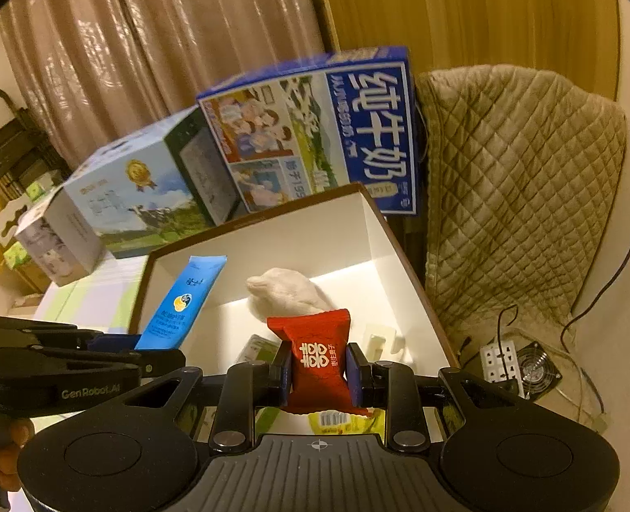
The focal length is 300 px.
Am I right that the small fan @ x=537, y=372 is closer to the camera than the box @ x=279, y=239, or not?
nope
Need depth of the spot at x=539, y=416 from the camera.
approximately 5.2 cm
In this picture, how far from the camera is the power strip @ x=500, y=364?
approximately 47.1 cm
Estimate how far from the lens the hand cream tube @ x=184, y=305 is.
approximately 21.4 cm
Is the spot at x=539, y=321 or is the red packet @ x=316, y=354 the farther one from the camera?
the spot at x=539, y=321
